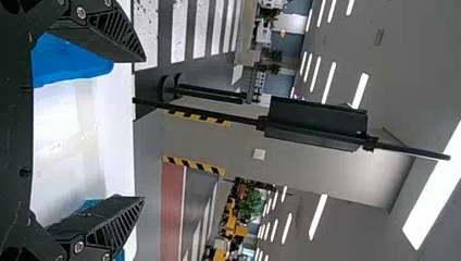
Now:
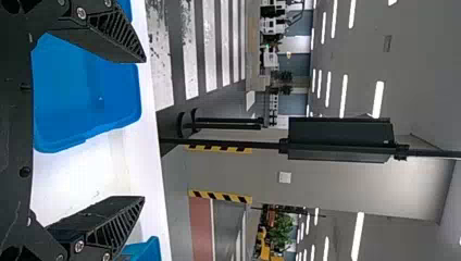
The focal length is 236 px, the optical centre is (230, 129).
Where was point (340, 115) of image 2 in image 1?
[322, 101]
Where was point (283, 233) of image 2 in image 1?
[251, 206]
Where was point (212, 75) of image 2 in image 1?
[201, 42]
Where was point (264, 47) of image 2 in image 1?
[259, 20]
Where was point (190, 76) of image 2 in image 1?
[178, 39]
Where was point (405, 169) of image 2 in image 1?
[370, 159]
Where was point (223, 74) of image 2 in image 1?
[213, 42]
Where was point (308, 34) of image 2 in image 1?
[305, 14]
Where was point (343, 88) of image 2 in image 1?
[329, 75]
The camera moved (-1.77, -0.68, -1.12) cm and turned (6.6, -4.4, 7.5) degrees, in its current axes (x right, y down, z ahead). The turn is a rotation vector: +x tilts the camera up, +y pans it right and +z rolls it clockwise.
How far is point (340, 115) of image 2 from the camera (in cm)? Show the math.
In image 1: (322, 101)
Lens distortion: small
With the camera's turn undone = (322, 101) rotated by (-6.6, 4.4, -7.5) degrees = (340, 115)
Disparity in x = 340 - 340 = 0 px, too small to triangulate
Depth by eye: about 619.8 cm
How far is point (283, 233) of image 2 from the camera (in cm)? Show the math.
In image 1: (251, 206)
Lens distortion: small
With the camera's turn undone = (251, 206) rotated by (-6.6, 4.4, -7.5) degrees = (283, 234)
Disparity in y = 234 - 233 = 1 px, too small to triangulate
Depth by eye: about 1085.0 cm
